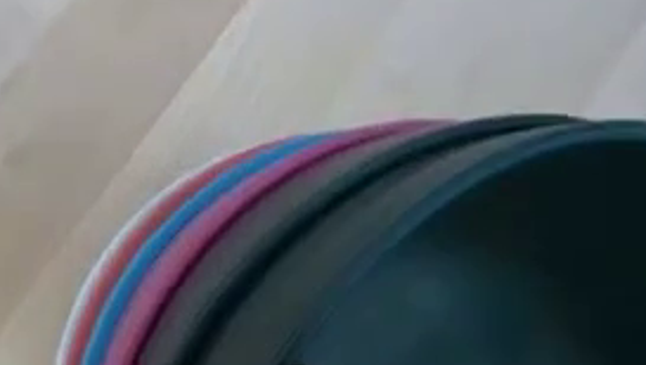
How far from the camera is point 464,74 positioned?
0.326 m

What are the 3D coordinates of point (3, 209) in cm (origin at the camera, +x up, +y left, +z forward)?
(-0.8, 10.8, 24.6)

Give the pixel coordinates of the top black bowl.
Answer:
(578, 328)

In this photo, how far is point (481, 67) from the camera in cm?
32.9

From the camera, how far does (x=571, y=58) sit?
34.8cm

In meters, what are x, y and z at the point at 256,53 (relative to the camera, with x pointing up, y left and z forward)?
(0.047, 0.025, 0.287)

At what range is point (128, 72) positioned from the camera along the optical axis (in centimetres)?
26.6

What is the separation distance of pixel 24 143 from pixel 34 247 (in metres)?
0.036

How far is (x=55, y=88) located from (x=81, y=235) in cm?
5.1

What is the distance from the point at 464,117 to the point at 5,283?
18.9 cm

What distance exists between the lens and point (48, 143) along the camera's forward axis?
253mm

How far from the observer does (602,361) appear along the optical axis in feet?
0.584

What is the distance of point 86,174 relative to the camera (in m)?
0.259

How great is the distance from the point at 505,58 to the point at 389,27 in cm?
5.3

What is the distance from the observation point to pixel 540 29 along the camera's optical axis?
1.119 ft
